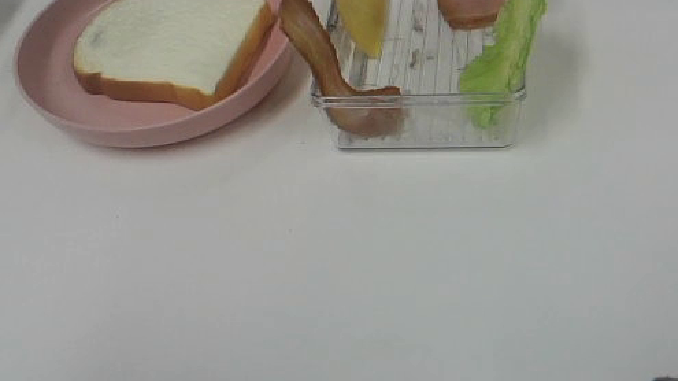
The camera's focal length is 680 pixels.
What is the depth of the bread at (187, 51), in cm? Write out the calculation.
Actual size ≈ 13.8 cm
Opposite edges: (75, 44), (257, 56)
Apparent size = √((257 − 75)² + (56 − 44)²) = 182 px
Depth = focal length × actual size / apparent size = 680 × 13.8 / 182 = 51.6 cm
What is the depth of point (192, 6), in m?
0.516
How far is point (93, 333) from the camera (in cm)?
38.5
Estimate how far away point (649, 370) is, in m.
0.343
